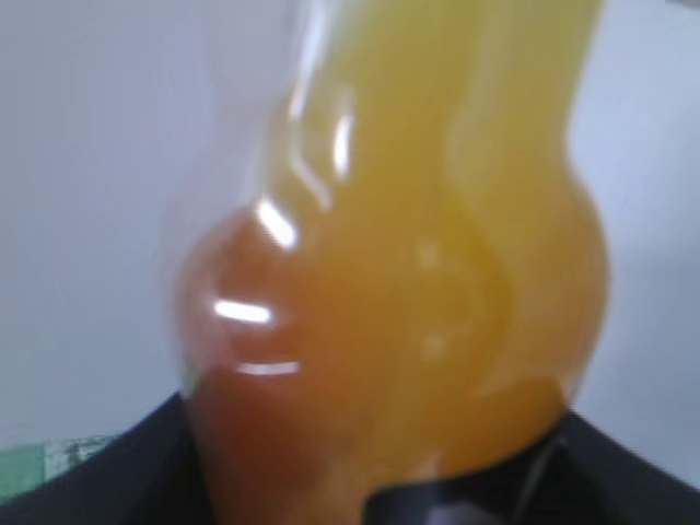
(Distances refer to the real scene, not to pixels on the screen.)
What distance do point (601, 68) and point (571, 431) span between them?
0.14 m

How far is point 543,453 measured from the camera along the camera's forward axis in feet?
0.26

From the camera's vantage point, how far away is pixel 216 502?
0.09 m

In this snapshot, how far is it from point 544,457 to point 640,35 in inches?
5.72

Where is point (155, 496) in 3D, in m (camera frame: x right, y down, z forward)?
(-0.024, 0.031, 0.067)

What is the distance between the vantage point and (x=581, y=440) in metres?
0.08

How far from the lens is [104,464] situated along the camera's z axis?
2.96 inches

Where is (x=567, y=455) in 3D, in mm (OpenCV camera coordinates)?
(30, 29, 76)

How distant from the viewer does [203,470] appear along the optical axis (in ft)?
0.27

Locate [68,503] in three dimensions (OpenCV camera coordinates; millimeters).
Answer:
(-34, 31, 65)

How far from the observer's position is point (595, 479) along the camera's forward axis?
0.07 meters

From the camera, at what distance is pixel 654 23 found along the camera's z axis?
0.538 ft

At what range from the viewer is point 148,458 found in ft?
0.25

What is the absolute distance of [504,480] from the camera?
0.09 metres

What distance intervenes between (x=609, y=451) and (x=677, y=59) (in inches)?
5.09
